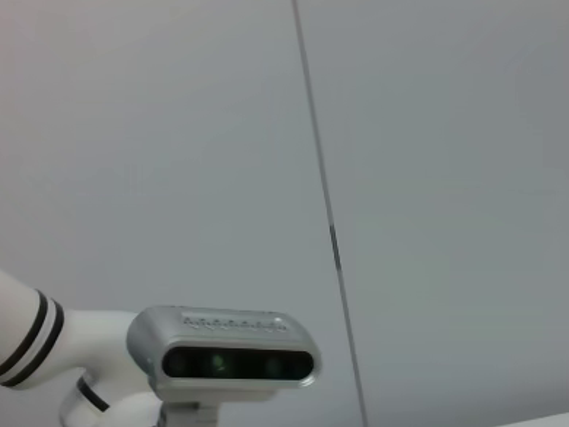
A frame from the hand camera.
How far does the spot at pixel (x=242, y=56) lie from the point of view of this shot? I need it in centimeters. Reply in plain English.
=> The spot at pixel (x=242, y=56) sits 84.5 cm from the camera.
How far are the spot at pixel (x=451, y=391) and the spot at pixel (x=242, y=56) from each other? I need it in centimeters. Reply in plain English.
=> In the real scene, the spot at pixel (x=451, y=391) and the spot at pixel (x=242, y=56) are separated by 39.0 cm, point to point.
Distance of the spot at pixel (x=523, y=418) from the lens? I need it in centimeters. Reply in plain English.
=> The spot at pixel (x=523, y=418) appears at a camera distance of 87.8 cm.
